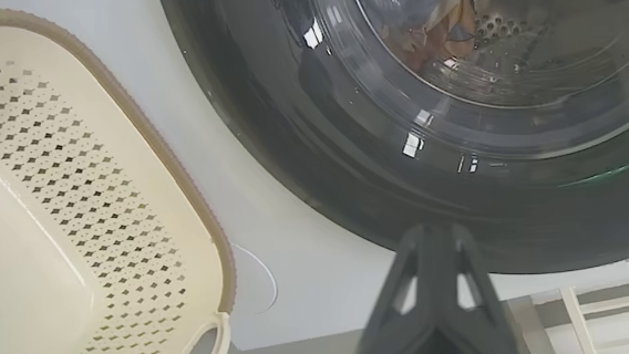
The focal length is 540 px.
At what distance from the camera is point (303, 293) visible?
0.585 m

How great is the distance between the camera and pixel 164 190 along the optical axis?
52.7 cm

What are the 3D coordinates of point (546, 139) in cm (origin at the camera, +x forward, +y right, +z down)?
(41.6, 18.9, -3.0)

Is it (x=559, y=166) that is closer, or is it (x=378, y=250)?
(x=559, y=166)

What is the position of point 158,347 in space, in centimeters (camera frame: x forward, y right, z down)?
(49.9, -12.7, 14.6)

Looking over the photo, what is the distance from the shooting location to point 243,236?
0.568 metres

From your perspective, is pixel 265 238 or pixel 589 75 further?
pixel 265 238

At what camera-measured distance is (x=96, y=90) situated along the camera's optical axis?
1.609 ft

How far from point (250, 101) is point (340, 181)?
0.093 meters

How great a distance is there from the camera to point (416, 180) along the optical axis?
0.441 m

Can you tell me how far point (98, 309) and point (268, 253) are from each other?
0.164m

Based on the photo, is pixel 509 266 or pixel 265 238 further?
pixel 265 238

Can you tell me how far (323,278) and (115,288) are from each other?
196 millimetres

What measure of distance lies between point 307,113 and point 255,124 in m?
0.042

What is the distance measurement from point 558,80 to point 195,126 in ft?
1.032

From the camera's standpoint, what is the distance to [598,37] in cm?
37.9

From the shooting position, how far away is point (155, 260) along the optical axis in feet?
1.827

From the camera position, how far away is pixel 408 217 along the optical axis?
17.64 inches

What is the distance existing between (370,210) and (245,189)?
13.4 cm

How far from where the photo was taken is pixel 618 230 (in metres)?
0.386

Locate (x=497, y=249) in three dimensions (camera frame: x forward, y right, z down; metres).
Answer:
(0.435, 0.153, 0.062)
